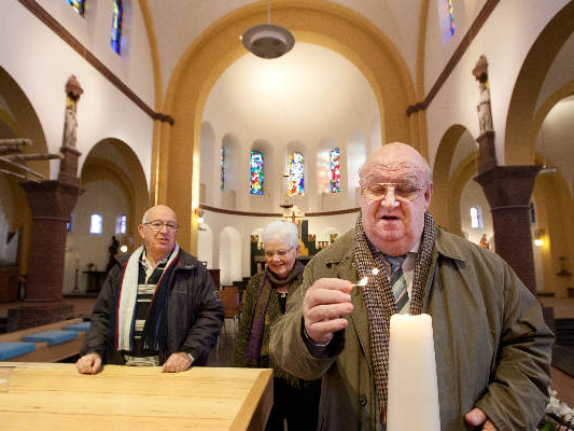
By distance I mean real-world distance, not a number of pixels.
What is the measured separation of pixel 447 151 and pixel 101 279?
14.5 meters

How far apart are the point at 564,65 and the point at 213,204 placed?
12.5m

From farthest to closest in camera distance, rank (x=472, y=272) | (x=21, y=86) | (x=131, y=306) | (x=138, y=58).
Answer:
(x=138, y=58) → (x=21, y=86) → (x=131, y=306) → (x=472, y=272)

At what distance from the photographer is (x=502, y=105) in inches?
233

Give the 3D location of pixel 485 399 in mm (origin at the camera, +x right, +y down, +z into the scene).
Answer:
(603, 558, 1133)

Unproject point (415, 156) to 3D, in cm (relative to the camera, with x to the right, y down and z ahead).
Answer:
(45, -20, 130)

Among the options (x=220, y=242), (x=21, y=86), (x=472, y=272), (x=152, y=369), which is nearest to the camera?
(x=472, y=272)

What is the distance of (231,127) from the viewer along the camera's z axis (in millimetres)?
17182

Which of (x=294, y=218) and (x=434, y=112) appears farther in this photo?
(x=294, y=218)

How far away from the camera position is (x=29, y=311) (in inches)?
249

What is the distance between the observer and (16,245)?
12198 millimetres

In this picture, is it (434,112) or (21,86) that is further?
(434,112)

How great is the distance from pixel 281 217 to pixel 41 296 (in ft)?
38.4

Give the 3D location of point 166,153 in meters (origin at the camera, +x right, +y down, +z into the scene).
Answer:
(-3.42, -1.76, 10.65)

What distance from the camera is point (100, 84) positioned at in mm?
8103

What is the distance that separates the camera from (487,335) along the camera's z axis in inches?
46.9

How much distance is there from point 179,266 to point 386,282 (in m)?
1.62

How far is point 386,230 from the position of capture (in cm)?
127

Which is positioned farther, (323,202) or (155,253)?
(323,202)

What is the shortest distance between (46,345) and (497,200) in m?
6.76

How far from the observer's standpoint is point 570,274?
12.8m

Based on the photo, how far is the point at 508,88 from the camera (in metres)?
5.71

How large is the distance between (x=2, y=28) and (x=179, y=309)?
582 centimetres
